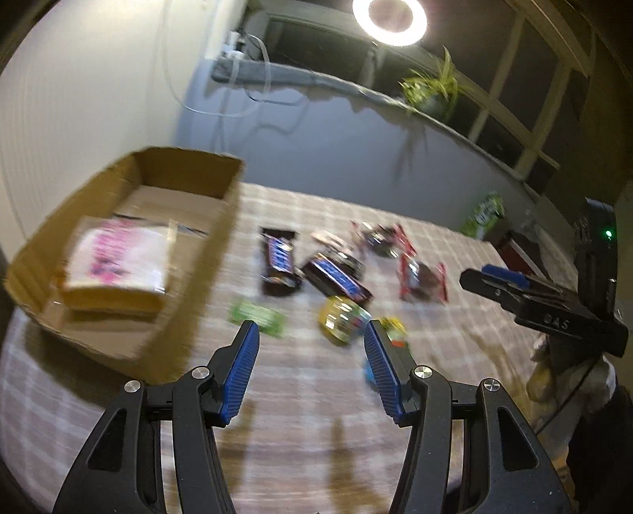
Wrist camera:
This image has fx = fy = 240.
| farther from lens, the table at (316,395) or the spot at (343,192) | the spot at (343,192) |
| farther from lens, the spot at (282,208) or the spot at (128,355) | the spot at (282,208) |
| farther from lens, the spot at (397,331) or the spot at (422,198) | the spot at (422,198) |
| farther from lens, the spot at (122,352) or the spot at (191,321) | the spot at (191,321) |
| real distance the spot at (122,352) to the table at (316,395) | 15 cm |
